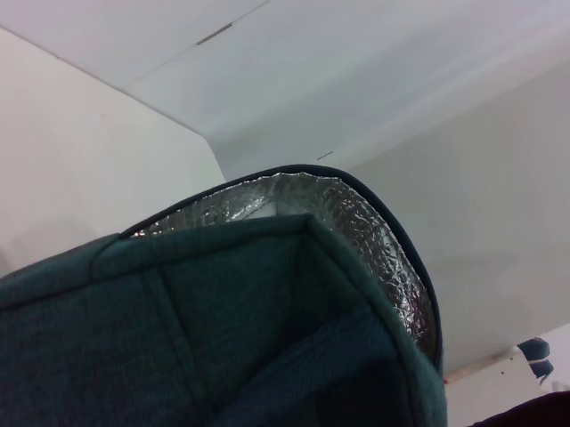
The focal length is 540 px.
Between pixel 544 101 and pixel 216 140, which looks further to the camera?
pixel 544 101

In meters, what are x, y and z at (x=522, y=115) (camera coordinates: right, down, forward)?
(0.604, -0.251, 1.364)

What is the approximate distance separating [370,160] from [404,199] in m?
0.137

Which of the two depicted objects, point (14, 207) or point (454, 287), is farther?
point (454, 287)

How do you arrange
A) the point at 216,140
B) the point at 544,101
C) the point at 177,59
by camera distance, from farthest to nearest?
the point at 544,101 → the point at 216,140 → the point at 177,59

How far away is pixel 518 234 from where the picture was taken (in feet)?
4.600

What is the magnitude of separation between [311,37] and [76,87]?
28.7cm

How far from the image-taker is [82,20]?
45.3 cm

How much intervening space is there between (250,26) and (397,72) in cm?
39.5

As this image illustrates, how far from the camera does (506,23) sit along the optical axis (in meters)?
0.884

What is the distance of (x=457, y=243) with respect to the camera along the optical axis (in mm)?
1422

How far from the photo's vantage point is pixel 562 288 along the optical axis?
4.595ft

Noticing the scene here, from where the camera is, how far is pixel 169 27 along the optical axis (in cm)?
51.1

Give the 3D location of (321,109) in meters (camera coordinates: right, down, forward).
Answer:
(0.070, -0.179, 0.913)

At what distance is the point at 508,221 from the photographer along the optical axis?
1402mm

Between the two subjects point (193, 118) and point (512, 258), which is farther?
point (512, 258)

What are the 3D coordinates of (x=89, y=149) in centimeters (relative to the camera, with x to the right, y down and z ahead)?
(-16.1, -5.7, 46.4)

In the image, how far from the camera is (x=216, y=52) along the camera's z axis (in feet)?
1.948

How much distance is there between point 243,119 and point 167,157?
0.673ft

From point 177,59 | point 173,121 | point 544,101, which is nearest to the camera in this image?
point 177,59

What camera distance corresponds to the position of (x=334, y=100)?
896 millimetres

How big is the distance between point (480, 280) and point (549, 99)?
48.4 centimetres

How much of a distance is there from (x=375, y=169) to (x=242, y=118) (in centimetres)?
68.3
